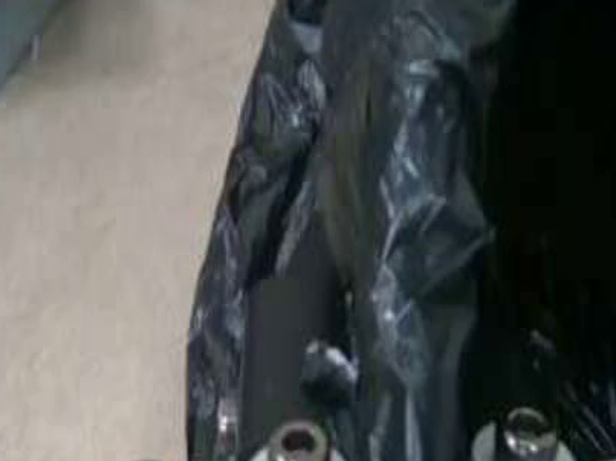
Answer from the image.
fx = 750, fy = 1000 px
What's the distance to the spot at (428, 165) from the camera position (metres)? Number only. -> 0.113
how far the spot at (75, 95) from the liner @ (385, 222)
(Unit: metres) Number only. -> 0.647
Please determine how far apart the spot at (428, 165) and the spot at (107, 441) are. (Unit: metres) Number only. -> 0.457
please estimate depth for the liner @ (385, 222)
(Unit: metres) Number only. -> 0.110
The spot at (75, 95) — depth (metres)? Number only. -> 0.706
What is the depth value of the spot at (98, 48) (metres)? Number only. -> 0.739
